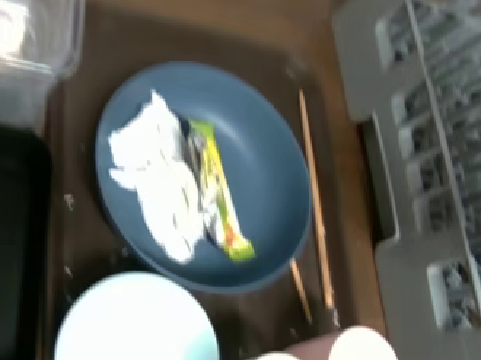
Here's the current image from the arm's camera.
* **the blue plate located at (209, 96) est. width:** 7.9 inches
